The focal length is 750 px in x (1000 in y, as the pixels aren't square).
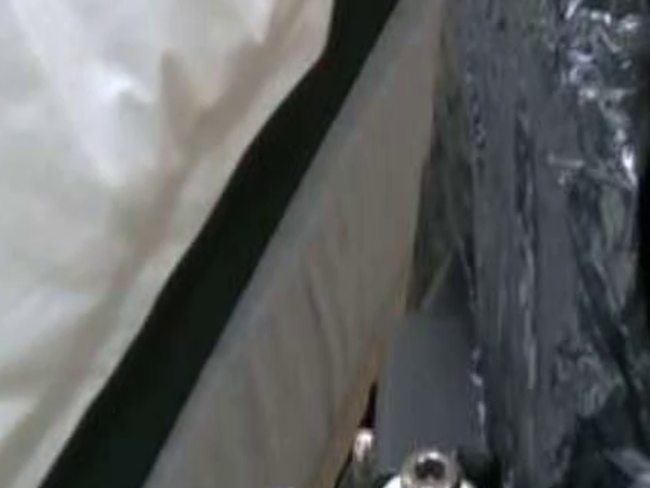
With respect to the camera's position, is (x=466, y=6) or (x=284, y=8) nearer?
(x=466, y=6)

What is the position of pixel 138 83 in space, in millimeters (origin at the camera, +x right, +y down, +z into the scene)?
(-82, -54, 352)

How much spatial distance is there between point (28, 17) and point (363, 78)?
42.3 cm

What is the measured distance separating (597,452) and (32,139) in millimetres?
270

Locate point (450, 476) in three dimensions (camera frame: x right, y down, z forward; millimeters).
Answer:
(17, 23, 94)

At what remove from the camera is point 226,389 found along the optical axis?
1.734ft

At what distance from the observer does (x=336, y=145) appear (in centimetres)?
64.6

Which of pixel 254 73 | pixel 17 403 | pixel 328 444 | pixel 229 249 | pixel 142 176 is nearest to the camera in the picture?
pixel 17 403

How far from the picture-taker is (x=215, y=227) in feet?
1.670

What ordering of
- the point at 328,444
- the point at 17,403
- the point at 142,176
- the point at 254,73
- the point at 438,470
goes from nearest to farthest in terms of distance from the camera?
1. the point at 438,470
2. the point at 17,403
3. the point at 142,176
4. the point at 254,73
5. the point at 328,444

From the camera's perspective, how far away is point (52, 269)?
0.325 m

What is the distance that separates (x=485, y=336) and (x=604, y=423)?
2.3cm

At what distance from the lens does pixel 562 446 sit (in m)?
0.089

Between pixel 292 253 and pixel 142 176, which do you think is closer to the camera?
pixel 142 176

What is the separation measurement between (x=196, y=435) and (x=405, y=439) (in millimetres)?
416

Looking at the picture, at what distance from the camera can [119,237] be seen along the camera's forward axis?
0.356 metres

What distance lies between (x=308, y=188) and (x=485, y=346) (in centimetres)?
51.0

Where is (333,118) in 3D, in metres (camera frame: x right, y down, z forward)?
(0.010, -0.081, 0.652)

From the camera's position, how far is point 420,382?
111 millimetres

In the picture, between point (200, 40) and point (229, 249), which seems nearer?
point (200, 40)

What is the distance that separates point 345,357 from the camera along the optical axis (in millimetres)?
697

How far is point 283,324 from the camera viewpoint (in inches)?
23.01

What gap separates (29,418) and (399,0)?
531mm
